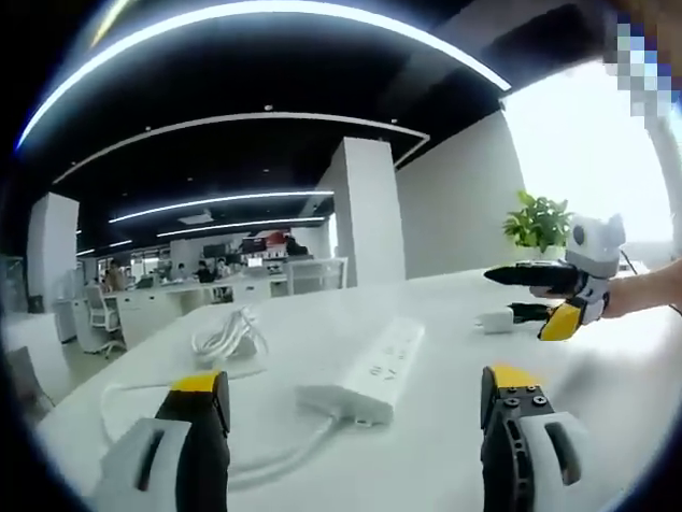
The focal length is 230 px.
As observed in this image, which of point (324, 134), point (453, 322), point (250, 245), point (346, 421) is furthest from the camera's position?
point (250, 245)

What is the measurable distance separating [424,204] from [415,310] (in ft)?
9.547

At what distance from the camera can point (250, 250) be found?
4655 millimetres

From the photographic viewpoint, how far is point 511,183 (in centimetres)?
177.9

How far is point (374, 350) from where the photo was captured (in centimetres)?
23.3

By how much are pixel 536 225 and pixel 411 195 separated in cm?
283.2

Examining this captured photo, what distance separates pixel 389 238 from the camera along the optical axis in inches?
110.64

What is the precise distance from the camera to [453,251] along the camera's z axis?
8.657 feet

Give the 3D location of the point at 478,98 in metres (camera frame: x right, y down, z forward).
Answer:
(1.566, -1.891, 1.822)

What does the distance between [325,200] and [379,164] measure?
217.7 cm

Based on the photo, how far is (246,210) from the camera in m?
4.701

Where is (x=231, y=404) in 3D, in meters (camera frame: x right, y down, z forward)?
(-0.113, 0.148, 0.174)

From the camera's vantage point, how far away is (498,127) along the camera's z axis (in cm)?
176.4

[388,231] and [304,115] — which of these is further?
[388,231]

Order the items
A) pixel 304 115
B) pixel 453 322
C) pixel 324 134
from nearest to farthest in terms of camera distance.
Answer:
pixel 453 322, pixel 304 115, pixel 324 134

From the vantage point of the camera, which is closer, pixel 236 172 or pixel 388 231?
pixel 388 231

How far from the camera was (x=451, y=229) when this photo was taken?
8.690 ft

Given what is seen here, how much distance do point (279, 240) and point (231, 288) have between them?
2.886m

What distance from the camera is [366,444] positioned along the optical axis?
121mm

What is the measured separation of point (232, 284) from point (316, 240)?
321.3 cm

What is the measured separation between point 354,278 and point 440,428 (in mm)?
2614

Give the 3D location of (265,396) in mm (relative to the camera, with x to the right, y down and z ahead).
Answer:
(-82, 145, 196)
